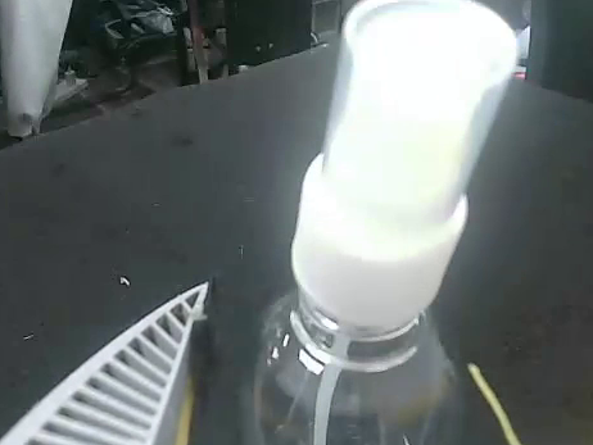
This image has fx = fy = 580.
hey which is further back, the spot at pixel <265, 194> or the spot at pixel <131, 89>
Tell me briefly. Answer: I think the spot at pixel <131, 89>.
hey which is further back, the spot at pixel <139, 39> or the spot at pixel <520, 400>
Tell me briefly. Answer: I think the spot at pixel <139, 39>.
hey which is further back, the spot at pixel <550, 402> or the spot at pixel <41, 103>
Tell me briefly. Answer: I think the spot at pixel <41, 103>.
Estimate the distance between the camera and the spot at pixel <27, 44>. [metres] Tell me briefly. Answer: I'd estimate 1.43 m.
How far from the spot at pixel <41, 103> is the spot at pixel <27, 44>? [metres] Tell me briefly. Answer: I'd say 0.18 m.
